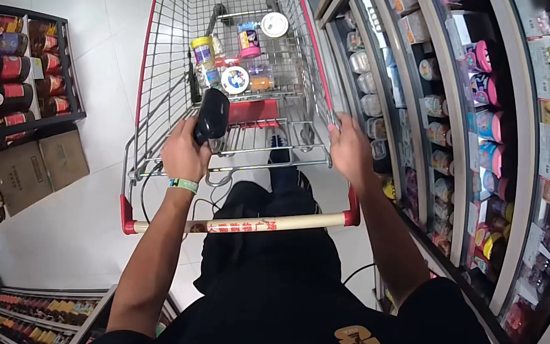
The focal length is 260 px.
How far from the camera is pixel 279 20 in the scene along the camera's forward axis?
2.563 feet

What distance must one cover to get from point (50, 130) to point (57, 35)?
721 mm

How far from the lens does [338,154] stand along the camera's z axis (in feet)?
1.520

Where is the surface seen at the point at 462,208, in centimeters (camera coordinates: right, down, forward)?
(49.3, 8.9, 53.0)

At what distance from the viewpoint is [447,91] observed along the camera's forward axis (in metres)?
0.473

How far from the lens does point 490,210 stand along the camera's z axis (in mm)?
525

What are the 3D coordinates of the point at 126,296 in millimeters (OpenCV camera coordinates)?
(-205, 172, 281)

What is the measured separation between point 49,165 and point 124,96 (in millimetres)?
620

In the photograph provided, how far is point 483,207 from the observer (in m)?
0.523

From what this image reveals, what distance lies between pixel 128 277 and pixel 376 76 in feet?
3.266

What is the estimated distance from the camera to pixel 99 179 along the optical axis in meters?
1.400

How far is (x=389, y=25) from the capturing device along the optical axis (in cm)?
62.0

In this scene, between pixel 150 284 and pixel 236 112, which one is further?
pixel 236 112

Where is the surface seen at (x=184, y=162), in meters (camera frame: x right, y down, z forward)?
(-0.161, -0.018, 0.434)

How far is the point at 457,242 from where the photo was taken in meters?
0.565

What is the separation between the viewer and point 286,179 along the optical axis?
0.957m

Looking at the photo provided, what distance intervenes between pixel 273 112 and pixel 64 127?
55.10 inches

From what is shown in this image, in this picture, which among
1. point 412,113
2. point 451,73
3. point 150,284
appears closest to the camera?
point 150,284

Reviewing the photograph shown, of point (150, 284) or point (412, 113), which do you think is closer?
point (150, 284)

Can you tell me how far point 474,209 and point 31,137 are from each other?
6.227ft

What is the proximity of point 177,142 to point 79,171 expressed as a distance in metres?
1.384

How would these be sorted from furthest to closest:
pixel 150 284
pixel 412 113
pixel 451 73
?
pixel 412 113 > pixel 451 73 > pixel 150 284
